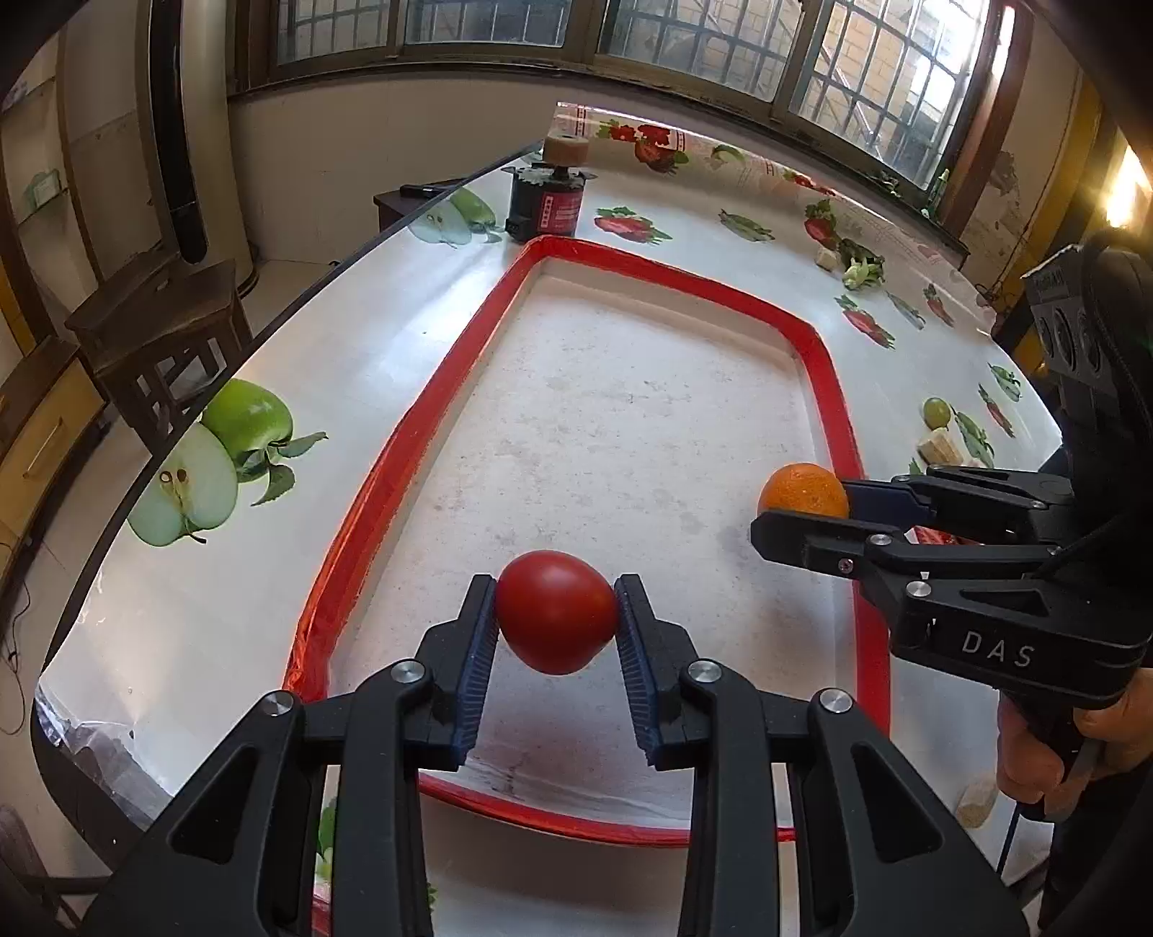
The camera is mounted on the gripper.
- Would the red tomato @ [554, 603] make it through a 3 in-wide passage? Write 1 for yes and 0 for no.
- 1
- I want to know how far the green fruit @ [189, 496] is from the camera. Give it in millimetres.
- Close to 140 mm.
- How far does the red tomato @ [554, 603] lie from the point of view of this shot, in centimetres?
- The depth is 10.3 cm.
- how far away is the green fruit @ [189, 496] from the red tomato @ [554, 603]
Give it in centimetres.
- Estimated: 15.9 cm.
